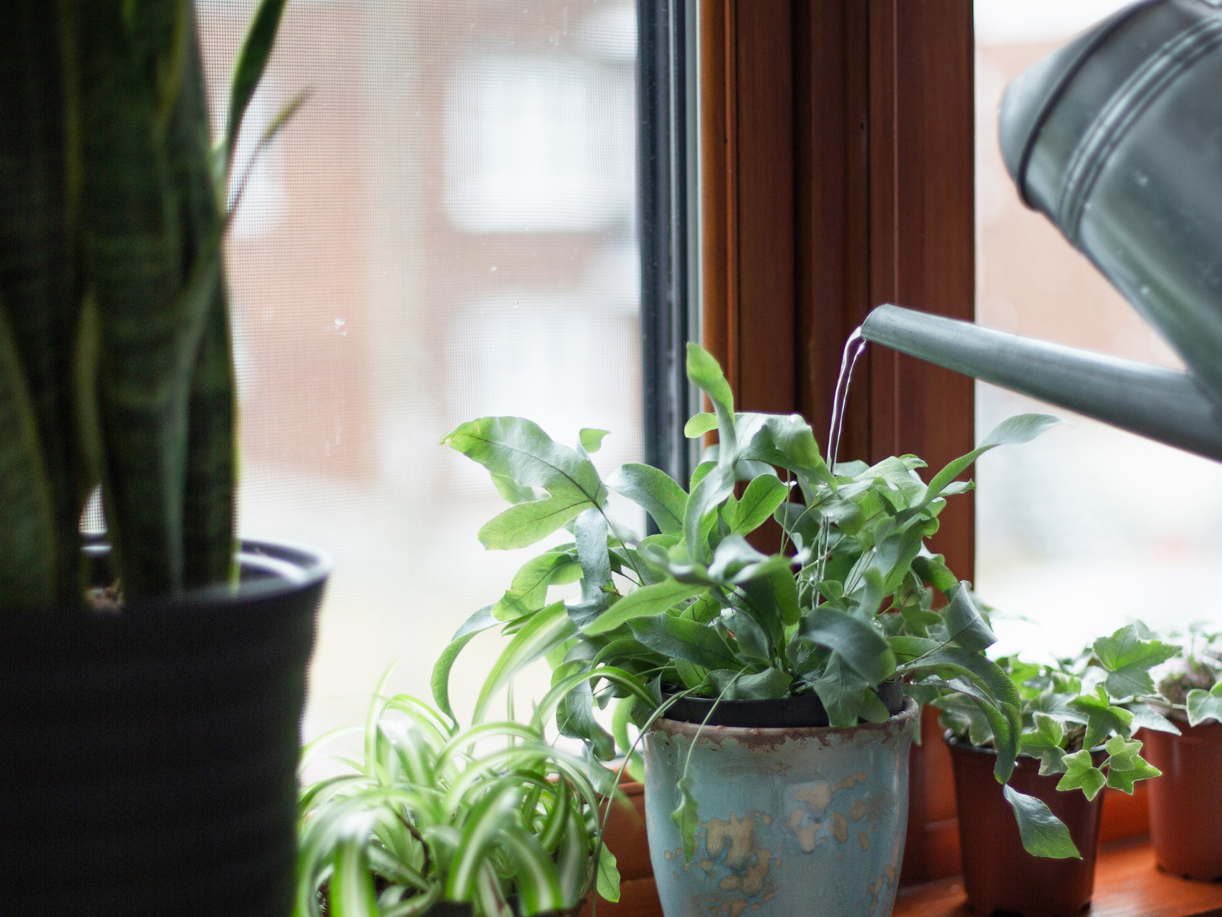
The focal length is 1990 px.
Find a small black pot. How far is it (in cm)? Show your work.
Position in the image: (768, 709)
Edge pixels: (667, 717), (900, 702)
Apparent size = √((900 - 667)² + (717 - 702)²) = 233 px
Physical size ≈ 10.8 cm
Distance = focal length × physical size / apparent size = 1990 × 10.8 / 233 = 92.2 cm
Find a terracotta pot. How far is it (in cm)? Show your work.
Position in the image: (1005, 845)
Edge pixels: (950, 738), (1067, 915)
Apparent size = √((1067 - 950)² + (915 - 738)²) = 212 px
Physical size ≈ 11.5 cm
Distance = focal length × physical size / apparent size = 1990 × 11.5 / 212 = 107.9 cm
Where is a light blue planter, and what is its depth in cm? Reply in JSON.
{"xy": [781, 852], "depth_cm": 92.0}
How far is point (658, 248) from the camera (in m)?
1.068
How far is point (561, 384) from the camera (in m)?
1.050
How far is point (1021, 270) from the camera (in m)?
1.193
